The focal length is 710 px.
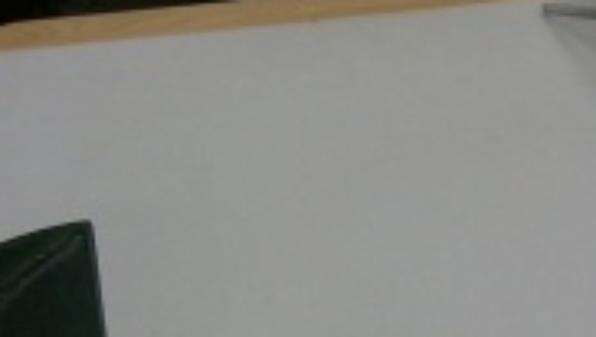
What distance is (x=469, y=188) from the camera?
0.968 ft

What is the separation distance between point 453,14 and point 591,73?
105 mm

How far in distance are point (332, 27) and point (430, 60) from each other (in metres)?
0.071

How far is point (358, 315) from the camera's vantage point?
0.775 feet

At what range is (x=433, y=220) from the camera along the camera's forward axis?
0.277m

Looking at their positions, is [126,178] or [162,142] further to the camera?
[162,142]

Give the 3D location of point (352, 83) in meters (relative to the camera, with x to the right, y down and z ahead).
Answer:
(0.029, -0.045, 0.379)

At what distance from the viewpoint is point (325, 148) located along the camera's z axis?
0.325 metres

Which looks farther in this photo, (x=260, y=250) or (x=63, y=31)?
(x=63, y=31)

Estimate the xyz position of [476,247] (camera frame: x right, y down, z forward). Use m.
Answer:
(0.068, 0.030, 0.262)

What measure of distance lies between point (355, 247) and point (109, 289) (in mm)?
89

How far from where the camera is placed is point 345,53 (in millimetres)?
407

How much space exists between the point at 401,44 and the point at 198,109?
5.08 inches

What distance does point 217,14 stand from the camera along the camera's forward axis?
0.491 m

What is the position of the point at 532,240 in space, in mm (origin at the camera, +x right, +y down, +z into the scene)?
(90, 28, 264)

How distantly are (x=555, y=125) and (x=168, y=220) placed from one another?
0.608ft

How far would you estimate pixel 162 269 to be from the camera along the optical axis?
0.863 feet

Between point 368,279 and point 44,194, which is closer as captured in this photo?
point 368,279

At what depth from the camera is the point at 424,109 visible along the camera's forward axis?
352 millimetres

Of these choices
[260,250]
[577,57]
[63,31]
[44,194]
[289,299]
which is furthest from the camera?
[63,31]

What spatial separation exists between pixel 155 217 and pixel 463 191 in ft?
0.411

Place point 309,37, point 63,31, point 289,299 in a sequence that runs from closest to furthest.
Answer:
point 289,299
point 309,37
point 63,31

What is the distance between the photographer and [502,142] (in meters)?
0.323
